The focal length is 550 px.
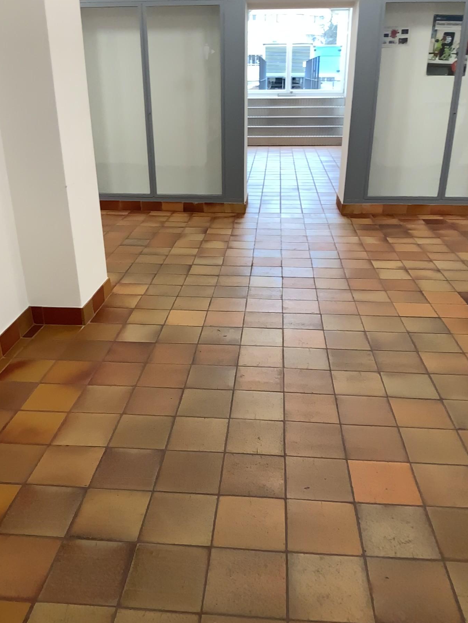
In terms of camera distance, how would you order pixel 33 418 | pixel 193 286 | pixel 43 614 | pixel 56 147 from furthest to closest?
pixel 193 286 > pixel 56 147 > pixel 33 418 > pixel 43 614

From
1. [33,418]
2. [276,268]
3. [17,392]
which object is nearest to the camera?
[33,418]

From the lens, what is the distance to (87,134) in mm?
3510

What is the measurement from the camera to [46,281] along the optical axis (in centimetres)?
338

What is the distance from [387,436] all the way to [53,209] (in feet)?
7.32

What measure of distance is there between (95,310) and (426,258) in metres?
2.84

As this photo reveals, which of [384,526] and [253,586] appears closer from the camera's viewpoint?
[253,586]

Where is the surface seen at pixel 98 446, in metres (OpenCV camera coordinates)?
(-0.58, 0.58, 2.35)

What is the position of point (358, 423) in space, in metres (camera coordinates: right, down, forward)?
(0.57, 0.51, 2.51)

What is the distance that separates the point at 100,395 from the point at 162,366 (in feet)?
1.32

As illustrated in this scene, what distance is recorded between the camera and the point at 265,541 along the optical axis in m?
1.87

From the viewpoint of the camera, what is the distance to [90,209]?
140 inches

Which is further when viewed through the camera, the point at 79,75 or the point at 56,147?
the point at 79,75

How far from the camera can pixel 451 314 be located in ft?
11.9

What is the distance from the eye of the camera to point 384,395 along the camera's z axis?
274 cm

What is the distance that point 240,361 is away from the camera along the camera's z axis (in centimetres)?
305

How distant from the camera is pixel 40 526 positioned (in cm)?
193

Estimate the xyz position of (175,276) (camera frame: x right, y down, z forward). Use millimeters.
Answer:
(-462, -277, 4335)

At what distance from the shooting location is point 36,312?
345cm

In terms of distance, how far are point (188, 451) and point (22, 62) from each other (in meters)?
2.21

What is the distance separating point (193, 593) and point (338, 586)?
0.45m

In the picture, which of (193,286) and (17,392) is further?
(193,286)

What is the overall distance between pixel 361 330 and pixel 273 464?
1425 millimetres
